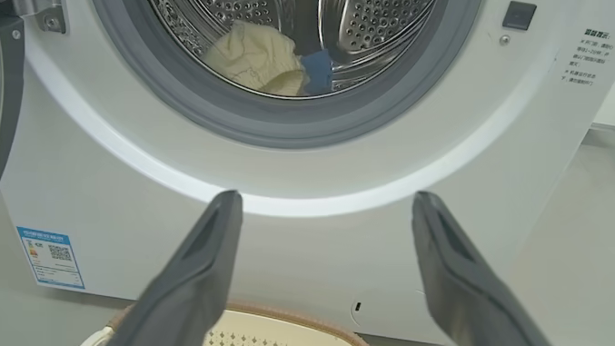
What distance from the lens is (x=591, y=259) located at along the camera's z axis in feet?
2.635

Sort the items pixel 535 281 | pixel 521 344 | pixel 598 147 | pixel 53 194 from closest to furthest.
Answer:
pixel 521 344, pixel 53 194, pixel 535 281, pixel 598 147

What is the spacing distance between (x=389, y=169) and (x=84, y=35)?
0.310 m

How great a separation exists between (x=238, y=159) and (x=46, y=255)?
286 millimetres

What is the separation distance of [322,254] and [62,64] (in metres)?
0.325

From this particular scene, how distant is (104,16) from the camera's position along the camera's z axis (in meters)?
0.378

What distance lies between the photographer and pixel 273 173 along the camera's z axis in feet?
1.539

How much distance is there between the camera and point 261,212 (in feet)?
1.573

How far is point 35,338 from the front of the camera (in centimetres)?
57.9

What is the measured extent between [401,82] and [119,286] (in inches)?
17.14

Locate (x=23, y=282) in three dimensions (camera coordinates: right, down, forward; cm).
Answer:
(-38.7, 15.0, 63.0)

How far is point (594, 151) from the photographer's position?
110.3 centimetres

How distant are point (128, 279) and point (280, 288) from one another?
7.49 inches

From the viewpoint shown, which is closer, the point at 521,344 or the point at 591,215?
the point at 521,344

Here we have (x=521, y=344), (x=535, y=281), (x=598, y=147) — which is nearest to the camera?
(x=521, y=344)

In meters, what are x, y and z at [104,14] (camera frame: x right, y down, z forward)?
(-0.173, -0.135, 0.377)

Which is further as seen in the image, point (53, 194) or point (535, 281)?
point (535, 281)

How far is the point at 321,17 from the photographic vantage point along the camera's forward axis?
0.459 m

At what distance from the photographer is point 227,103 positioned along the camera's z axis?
44.2 cm

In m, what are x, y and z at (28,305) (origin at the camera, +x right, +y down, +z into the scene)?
(-0.366, 0.174, 0.607)

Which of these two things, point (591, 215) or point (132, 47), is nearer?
point (132, 47)

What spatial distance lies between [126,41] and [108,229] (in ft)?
0.747

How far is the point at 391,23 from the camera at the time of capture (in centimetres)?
41.5
